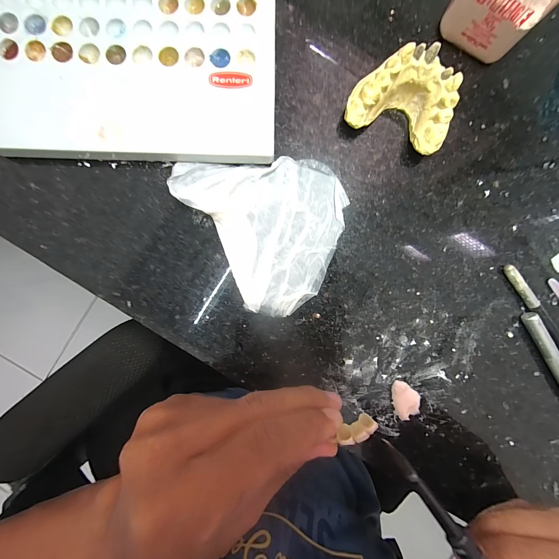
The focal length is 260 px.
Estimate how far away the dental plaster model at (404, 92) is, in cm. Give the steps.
Opposite edges: (344, 119), (463, 75)
Real size: about 6.8 cm
Size in pixels = sqrt((463 - 344)^2 + (119 - 75)^2) = 127 px
Depth = focal length * real size / size in pixels = 260 * 6.8 / 127 = 13.9 cm
